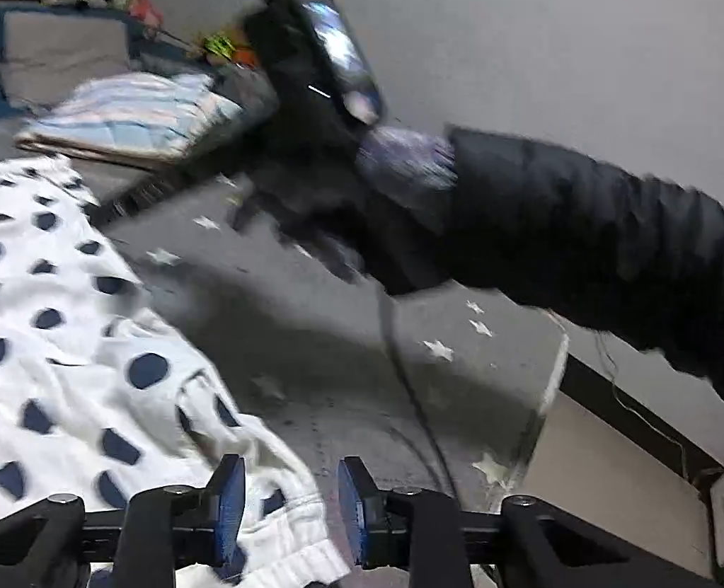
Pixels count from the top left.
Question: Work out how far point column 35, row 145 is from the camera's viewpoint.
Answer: Roughly 18.8 inches.

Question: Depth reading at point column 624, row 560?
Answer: Roughly 2.8 inches.

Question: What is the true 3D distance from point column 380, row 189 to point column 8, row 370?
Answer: Roughly 8.7 inches.

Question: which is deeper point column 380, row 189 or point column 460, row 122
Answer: Point column 460, row 122.

